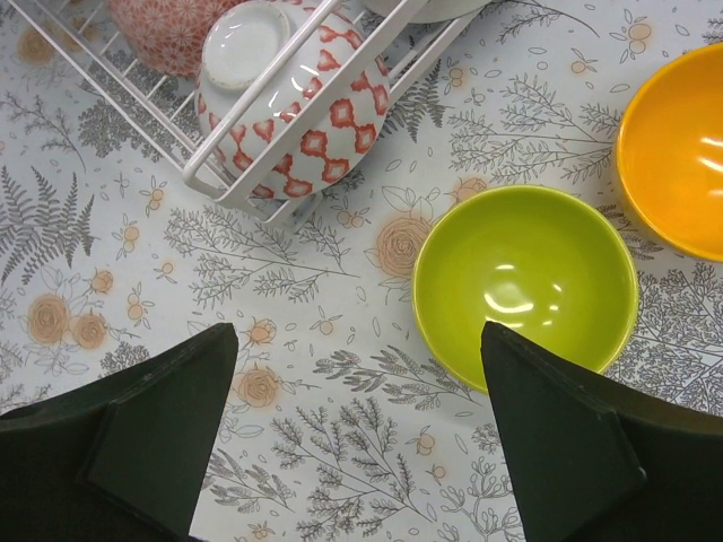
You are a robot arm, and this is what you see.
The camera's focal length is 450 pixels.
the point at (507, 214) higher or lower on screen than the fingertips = higher
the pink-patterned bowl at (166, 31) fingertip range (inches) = 9.0
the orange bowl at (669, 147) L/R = right
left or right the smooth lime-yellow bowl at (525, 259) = right
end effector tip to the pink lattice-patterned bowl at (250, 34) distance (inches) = 6.5
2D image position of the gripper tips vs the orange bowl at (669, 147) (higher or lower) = lower
